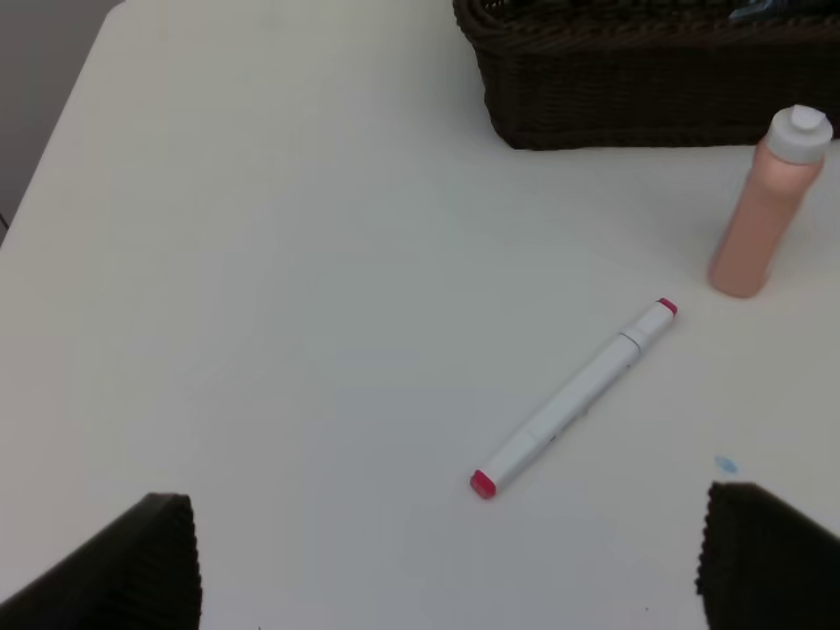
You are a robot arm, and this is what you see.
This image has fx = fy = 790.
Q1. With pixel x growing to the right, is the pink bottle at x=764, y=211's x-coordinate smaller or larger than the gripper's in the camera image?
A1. Larger

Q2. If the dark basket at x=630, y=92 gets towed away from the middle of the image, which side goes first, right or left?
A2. Right

